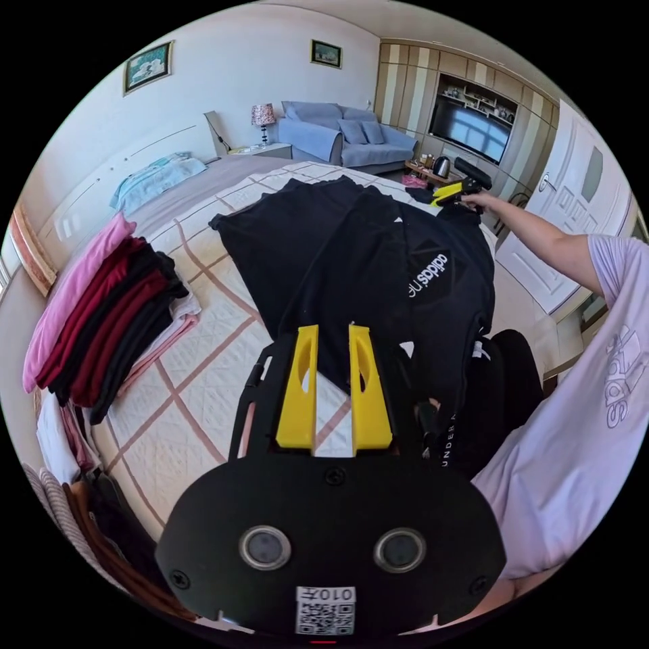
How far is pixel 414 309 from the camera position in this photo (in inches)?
13.10

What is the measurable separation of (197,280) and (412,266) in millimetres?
487

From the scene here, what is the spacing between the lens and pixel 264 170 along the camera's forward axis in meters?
0.77

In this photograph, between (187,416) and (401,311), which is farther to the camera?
(401,311)

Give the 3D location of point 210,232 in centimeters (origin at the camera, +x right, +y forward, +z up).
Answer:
(-35.2, 46.3, 29.6)

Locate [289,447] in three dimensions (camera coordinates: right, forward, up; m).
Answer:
(-0.014, 0.061, -0.043)

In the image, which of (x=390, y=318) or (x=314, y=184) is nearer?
(x=390, y=318)

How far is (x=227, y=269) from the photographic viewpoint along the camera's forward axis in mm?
379

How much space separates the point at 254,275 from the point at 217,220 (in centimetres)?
29.1

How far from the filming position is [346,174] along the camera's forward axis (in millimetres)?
712

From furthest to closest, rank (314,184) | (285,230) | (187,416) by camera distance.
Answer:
(314,184) > (285,230) > (187,416)

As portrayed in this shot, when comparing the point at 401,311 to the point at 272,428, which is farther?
the point at 401,311

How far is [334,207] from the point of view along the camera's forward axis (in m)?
0.50

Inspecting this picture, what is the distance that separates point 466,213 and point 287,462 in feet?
2.80

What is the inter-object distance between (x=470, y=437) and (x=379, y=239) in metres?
0.50

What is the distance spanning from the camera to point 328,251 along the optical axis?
394 millimetres

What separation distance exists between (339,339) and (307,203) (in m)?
0.45

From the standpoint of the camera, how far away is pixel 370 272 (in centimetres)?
37.1

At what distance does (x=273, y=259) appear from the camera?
37.8cm

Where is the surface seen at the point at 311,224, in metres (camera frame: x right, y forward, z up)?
(-0.041, 0.442, 0.272)

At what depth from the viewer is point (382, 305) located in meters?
0.33

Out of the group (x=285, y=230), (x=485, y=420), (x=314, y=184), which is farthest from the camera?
(x=314, y=184)

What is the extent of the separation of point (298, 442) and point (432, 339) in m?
0.32
